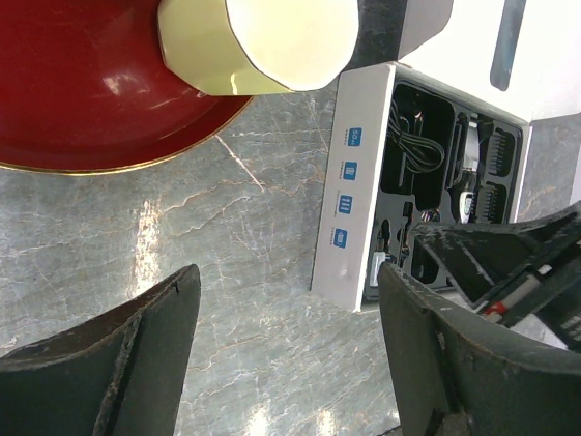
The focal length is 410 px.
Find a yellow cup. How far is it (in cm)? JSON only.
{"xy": [243, 32], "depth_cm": 17.6}
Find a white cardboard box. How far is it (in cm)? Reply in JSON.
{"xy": [444, 58], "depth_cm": 35.7}
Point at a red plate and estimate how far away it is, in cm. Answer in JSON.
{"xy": [66, 88], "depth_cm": 23.6}
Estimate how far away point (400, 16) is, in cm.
40.3
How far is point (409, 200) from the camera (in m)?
0.379
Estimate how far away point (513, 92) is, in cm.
43.9
